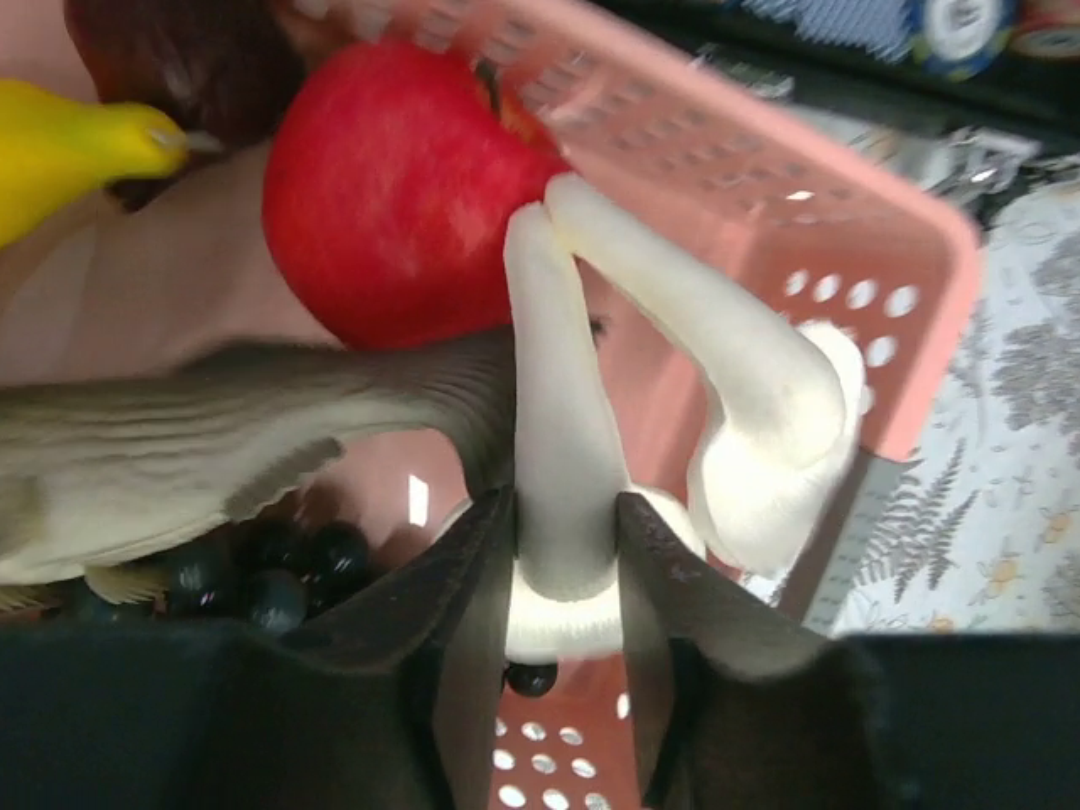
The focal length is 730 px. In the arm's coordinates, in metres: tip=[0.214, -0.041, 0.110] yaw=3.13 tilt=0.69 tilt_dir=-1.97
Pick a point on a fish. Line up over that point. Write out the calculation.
Fish: at (31, 485)
Spot straight below the gripper: (563, 503)
Gap right in the picture ~ -0.101 m
Gap up in the picture ~ 0.007 m
Picture right, in the arm's axes = (cos(yaw), sin(yaw)) = (cos(3.13), sin(3.13)) = (-1.000, 0.012)
Picture up, in the arm's axes = (-sin(yaw), cos(yaw)) = (-0.012, -1.000)
Move = gap right * picture right + gap up * picture up = -0.101 * (-1.000, 0.012) + 0.007 * (-0.012, -1.000) = (0.101, -0.008) m
Target = tip + move = (0.214, -0.041) + (0.101, -0.008) = (0.315, -0.049) m
Length of the move = sqrt(0.101**2 + (-0.008)**2) = 0.101 m
Lined up to begin with (within 0.02 m)? 0.101 >= 0.02, so no
